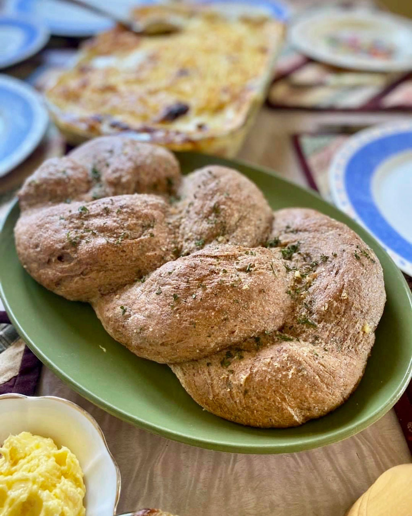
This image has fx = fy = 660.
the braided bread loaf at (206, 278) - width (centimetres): 15.1
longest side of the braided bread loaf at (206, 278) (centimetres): 29.3
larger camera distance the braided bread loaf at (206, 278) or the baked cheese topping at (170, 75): baked cheese topping
